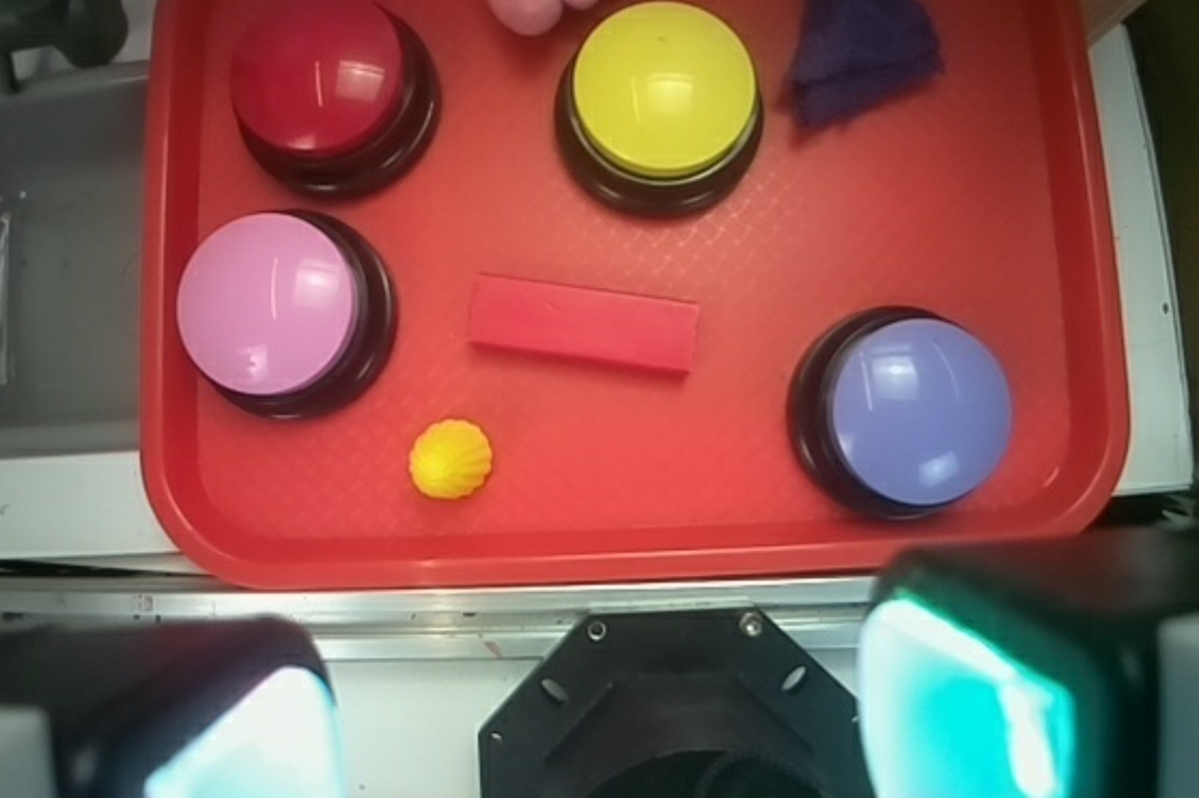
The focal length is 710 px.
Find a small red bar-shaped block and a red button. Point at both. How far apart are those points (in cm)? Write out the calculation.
Small red bar-shaped block: pixel (584, 325), depth ~ 28.2 cm
Red button: pixel (317, 72), depth ~ 27.2 cm
Gap in the image plane ~ 14.5 cm
Depth gap = 28.2 - 27.2 = 1.0 cm
Distance = sqrt(gap in the image plane**2 + depth gap**2) = sqrt(14.5**2 + 1.0**2) = 14.5 cm
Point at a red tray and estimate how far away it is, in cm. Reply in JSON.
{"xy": [605, 528], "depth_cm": 29.4}
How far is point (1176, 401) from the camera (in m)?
0.306
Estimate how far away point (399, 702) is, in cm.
28.5
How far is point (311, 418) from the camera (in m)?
0.293
